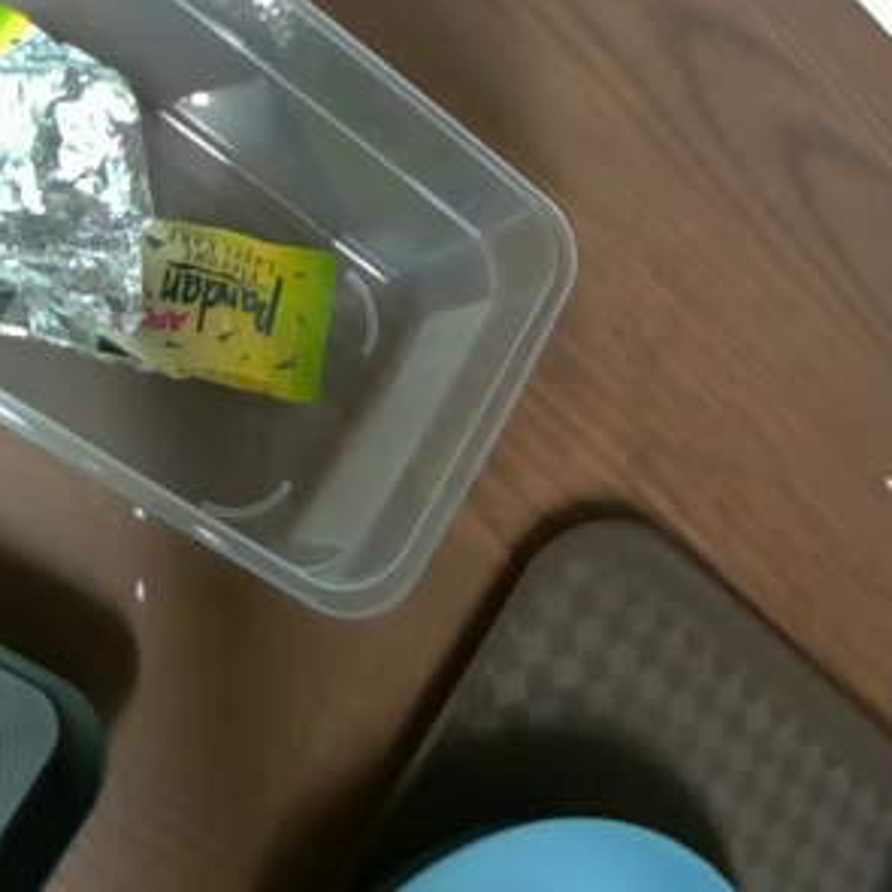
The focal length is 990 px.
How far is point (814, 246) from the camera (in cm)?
46.7
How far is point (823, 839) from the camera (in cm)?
40.8
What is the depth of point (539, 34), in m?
0.418
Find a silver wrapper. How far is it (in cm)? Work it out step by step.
Pixel: (40, 182)
Opposite edges: (26, 335), (51, 39)
Size in the image = sqrt((51 - 26)^2 + (335 - 39)^2) = 297 px
Real size: about 8.7 cm
Depth = focal length * real size / size in the image = 990 * 8.7 / 297 = 29.0 cm
